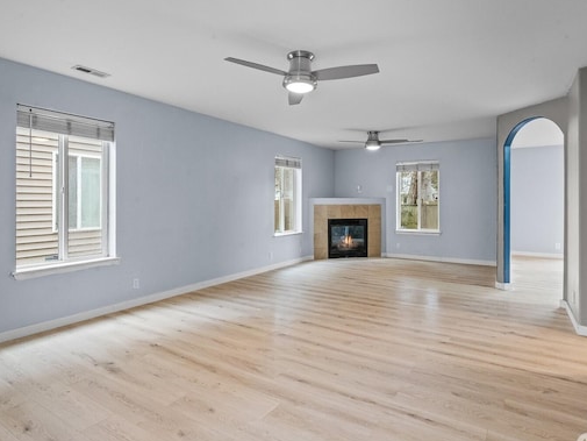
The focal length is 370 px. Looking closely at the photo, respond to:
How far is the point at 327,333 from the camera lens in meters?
3.65

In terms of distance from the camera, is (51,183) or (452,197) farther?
(452,197)

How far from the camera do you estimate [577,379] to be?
8.55 feet

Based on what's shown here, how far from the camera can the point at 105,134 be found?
4.33 metres

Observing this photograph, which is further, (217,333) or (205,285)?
(205,285)

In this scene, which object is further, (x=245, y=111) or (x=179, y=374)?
(x=245, y=111)

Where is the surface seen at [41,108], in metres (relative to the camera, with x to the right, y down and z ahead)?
(-2.47, -1.10, 3.75)

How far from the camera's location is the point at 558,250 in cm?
828

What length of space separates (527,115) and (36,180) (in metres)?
5.89

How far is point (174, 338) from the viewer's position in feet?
11.8

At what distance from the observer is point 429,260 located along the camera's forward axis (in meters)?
7.98

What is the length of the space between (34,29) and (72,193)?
1795 millimetres

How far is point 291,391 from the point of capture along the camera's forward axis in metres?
2.54

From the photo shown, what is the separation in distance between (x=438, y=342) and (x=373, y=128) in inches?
163

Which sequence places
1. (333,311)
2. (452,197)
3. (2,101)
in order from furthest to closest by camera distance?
(452,197)
(333,311)
(2,101)

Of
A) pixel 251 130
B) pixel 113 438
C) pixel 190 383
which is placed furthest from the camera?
pixel 251 130

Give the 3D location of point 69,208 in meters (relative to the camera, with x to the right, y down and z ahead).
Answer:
(-2.40, -0.13, 4.11)

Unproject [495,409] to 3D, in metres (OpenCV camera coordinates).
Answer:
(1.25, 1.16, 2.25)

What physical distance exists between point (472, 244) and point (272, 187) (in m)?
4.30

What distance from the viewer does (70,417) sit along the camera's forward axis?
230 centimetres

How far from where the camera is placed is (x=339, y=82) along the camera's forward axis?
394cm

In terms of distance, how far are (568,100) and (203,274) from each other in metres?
5.24

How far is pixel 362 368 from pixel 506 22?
276 centimetres
